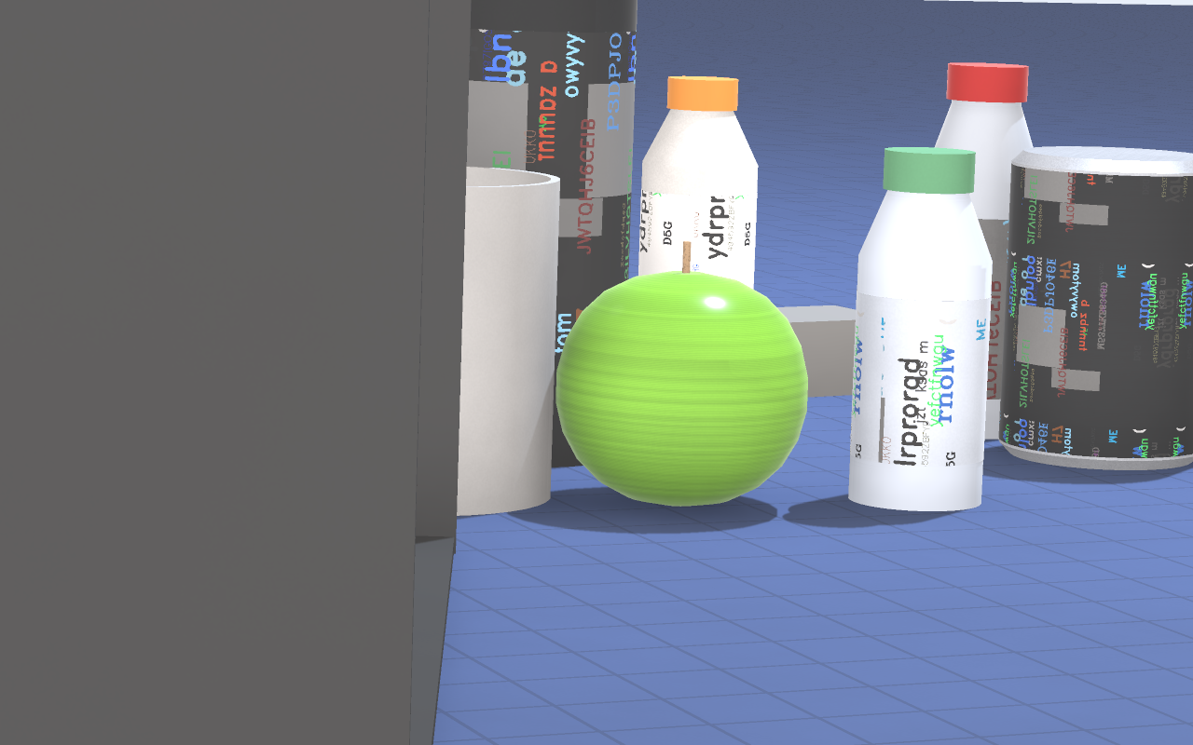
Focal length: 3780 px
Prompt: which one is more distant point (47,355) or point (931,242)
Response: Point (931,242).

Prompt: How far into the scene is the bottle at (922,339), counting from the camera?
Response: ~123 cm.

Prompt: Point (852,358) vs point (562,644), which is nearer the lens?
Response: Point (562,644).

